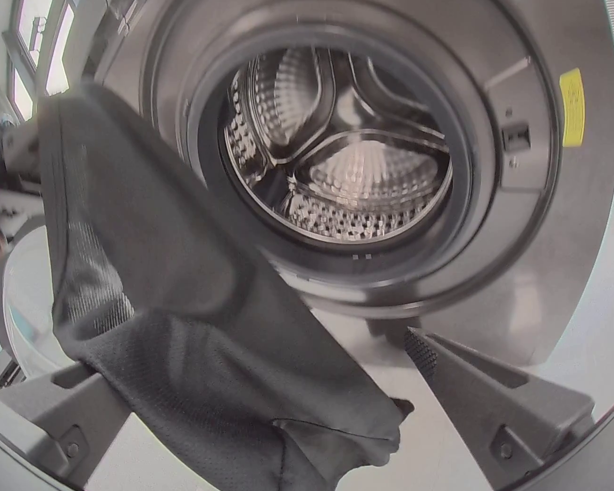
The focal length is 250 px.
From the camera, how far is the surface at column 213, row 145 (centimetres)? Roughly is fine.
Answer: 29 centimetres, roughly.
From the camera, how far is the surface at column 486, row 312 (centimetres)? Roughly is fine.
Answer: 28 centimetres, roughly.
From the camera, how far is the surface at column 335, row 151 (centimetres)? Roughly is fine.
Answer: 52 centimetres, roughly.
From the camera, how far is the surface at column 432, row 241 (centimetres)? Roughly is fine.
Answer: 25 centimetres, roughly.
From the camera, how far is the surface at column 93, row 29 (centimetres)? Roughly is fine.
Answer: 15 centimetres, roughly.
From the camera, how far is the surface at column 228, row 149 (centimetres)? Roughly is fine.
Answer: 34 centimetres, roughly.
